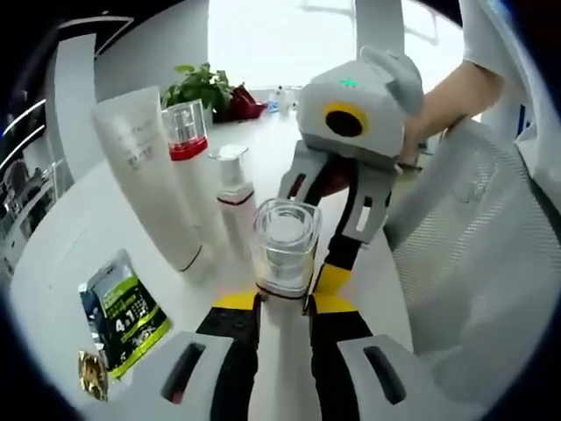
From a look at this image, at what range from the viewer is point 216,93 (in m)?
0.662

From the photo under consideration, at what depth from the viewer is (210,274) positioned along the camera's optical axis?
18.8 cm

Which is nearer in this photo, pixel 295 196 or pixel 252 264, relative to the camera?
pixel 295 196

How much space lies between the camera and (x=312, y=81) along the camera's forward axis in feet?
0.298

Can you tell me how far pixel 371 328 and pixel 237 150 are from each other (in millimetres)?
201

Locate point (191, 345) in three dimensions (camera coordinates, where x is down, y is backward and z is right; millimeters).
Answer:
(58, -57, -40)

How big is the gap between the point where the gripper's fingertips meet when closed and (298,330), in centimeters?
6.2

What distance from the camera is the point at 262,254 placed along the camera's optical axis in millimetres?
107

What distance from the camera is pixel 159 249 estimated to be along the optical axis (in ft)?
0.442

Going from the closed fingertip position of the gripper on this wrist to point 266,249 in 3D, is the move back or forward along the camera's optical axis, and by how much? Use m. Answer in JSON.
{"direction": "back", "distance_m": 0.022}

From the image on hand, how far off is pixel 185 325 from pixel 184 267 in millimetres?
61

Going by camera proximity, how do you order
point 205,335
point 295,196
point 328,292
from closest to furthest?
1. point 205,335
2. point 328,292
3. point 295,196

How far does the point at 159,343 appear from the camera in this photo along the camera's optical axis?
11.5cm

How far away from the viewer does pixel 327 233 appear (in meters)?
0.238

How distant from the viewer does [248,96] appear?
0.832m

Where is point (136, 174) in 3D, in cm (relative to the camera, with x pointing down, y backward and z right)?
(-2.3, -9.2, -9.8)

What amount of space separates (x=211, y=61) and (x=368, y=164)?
254.1 centimetres

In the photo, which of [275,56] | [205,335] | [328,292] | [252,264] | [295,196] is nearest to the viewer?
[205,335]

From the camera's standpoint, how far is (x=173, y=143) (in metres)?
0.133

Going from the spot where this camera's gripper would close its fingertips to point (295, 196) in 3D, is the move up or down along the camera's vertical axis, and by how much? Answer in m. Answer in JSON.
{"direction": "up", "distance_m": 0.061}

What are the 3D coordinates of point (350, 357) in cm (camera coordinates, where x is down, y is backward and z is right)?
(5.1, -4.6, 2.3)

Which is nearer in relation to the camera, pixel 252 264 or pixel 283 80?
pixel 252 264

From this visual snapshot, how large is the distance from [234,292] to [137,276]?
0.447 feet

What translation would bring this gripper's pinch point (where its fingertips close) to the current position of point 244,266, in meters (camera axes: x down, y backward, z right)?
(0.012, -0.074, -0.042)

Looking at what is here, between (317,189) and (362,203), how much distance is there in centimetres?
4.0

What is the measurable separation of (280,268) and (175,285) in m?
0.144

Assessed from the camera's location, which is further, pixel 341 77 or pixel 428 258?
pixel 428 258
